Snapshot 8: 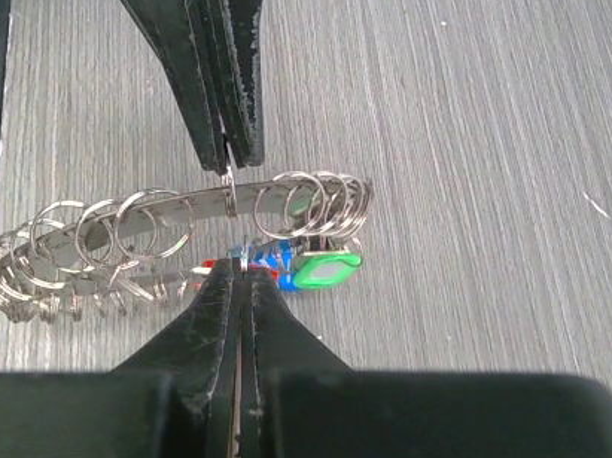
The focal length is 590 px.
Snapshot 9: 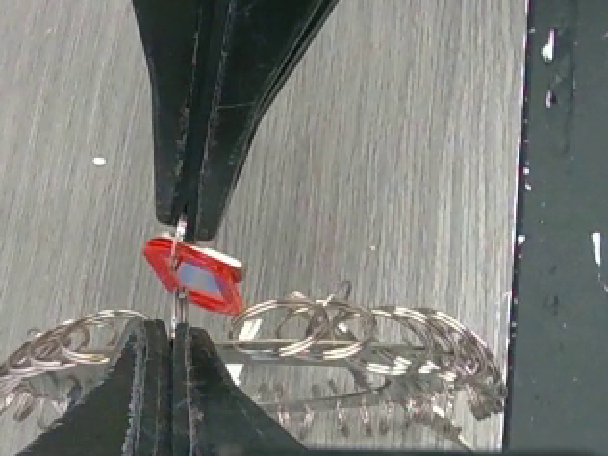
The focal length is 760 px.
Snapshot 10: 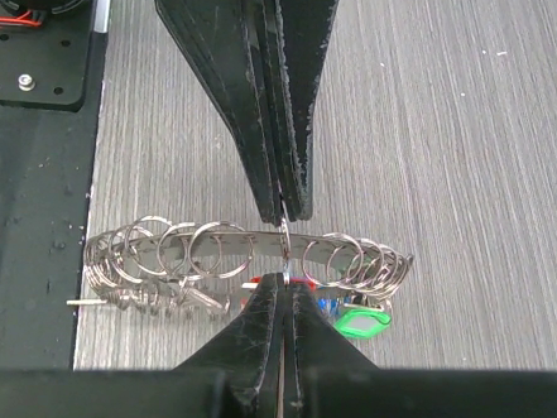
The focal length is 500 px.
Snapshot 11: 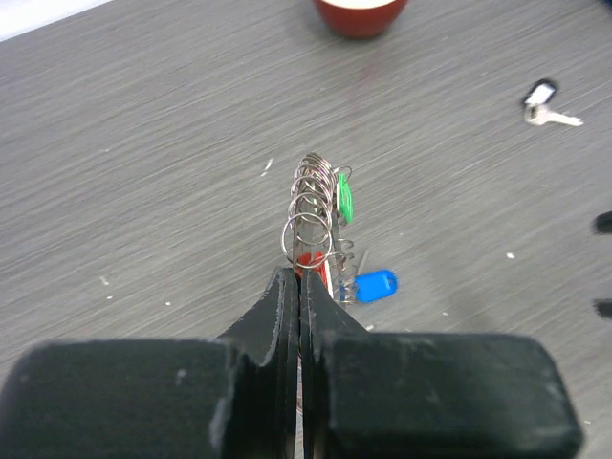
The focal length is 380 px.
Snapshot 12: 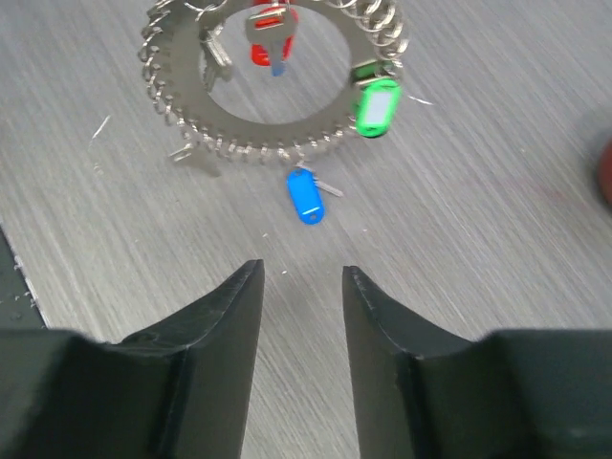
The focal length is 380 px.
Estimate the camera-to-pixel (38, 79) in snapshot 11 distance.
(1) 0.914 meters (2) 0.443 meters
2
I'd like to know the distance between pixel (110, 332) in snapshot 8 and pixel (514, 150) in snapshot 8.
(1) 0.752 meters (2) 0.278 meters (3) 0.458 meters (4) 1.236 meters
2
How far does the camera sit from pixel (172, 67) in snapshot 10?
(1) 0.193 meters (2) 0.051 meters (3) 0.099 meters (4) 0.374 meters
4
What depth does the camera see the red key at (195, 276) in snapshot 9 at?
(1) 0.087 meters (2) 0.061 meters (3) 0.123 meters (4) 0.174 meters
4
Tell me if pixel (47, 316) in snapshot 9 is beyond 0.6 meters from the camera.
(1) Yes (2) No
2
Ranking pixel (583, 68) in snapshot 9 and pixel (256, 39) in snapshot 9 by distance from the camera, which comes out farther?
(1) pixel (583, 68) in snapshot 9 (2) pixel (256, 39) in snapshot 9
1
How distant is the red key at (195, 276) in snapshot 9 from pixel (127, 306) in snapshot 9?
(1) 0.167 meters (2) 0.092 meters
1
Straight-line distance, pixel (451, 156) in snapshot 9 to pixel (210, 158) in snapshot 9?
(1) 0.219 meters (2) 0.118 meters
1
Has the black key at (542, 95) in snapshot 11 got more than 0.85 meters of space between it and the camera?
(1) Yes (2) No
2
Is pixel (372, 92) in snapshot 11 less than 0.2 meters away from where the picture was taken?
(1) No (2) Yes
1
